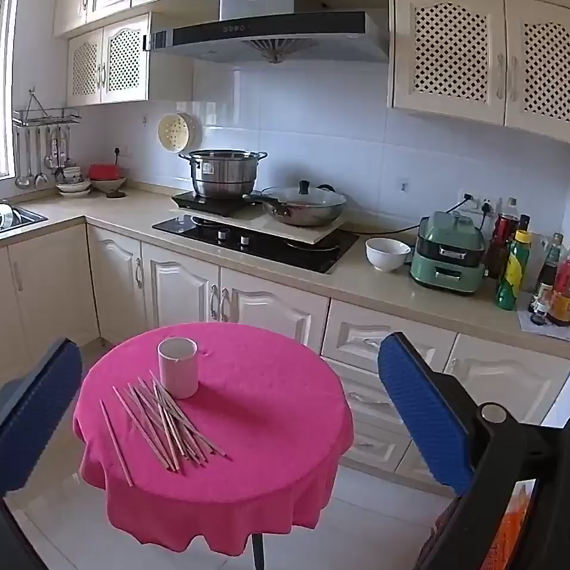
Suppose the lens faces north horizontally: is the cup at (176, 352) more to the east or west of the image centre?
west

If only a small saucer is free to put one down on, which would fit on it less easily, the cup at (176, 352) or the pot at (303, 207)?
the pot

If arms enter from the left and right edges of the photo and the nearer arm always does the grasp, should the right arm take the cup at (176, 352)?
no

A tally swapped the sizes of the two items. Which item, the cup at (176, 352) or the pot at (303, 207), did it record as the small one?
the pot

